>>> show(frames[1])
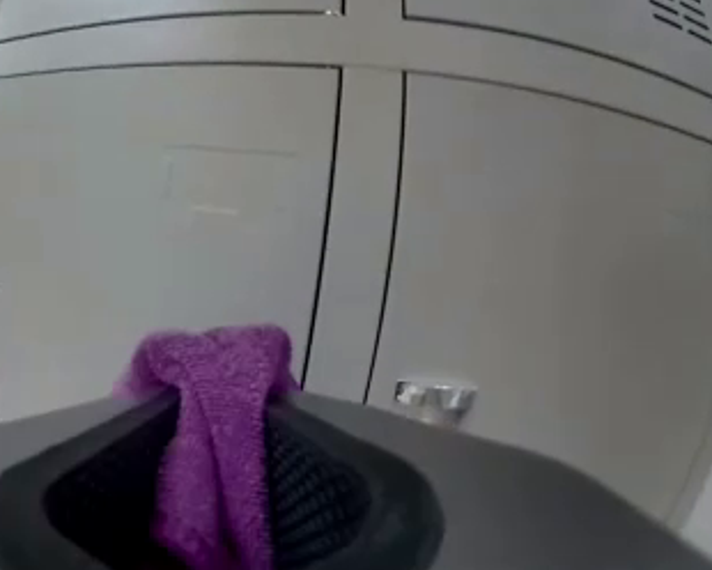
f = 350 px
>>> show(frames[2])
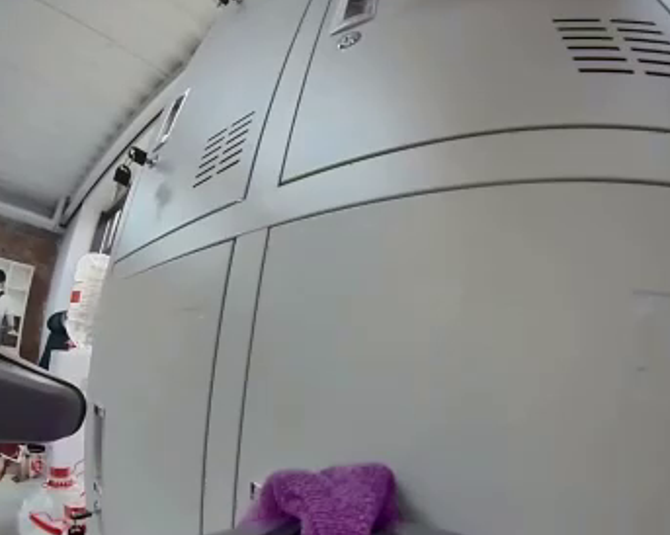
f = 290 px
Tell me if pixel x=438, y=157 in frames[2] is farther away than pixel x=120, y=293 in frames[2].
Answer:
No.
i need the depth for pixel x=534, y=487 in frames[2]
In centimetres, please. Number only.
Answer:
6.7
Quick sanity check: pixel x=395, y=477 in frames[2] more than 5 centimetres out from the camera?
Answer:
Yes.
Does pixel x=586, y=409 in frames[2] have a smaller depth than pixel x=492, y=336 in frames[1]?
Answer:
Yes.
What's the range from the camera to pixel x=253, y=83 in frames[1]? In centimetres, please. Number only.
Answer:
14.6
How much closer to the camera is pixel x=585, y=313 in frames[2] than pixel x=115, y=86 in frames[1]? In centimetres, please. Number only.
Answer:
5.3
